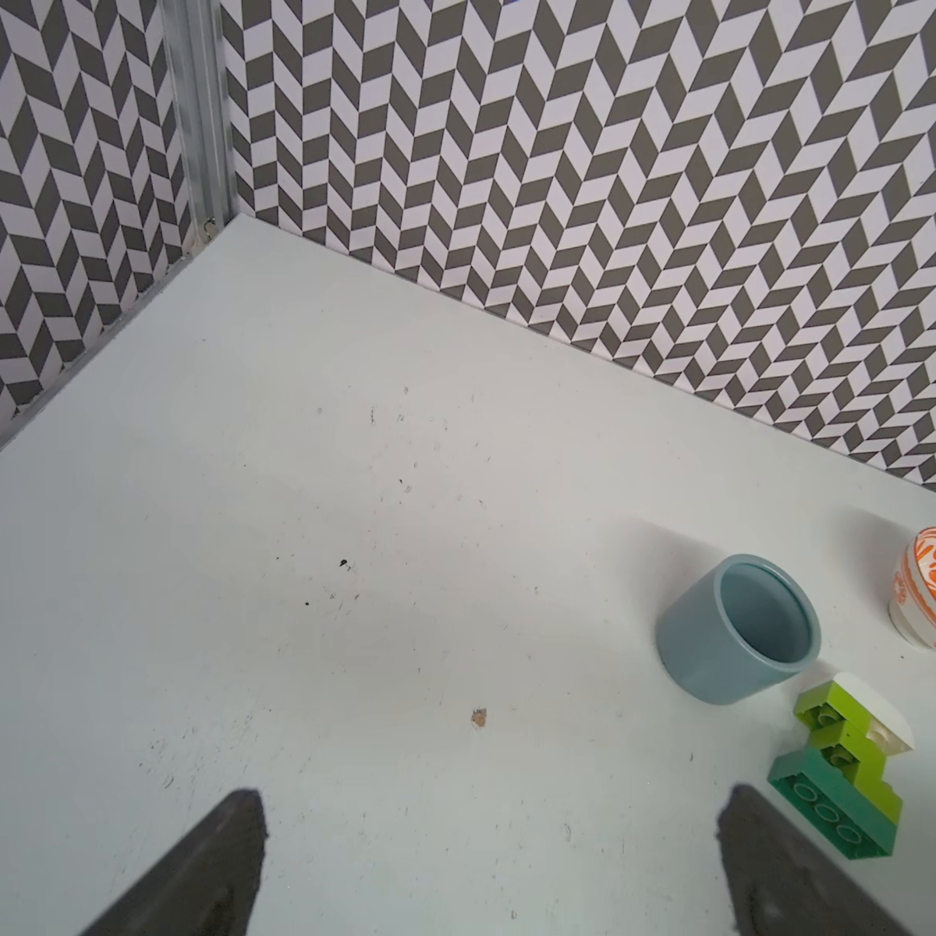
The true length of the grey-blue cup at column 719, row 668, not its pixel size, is 4 in.
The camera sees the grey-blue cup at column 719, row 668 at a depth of 13 in.
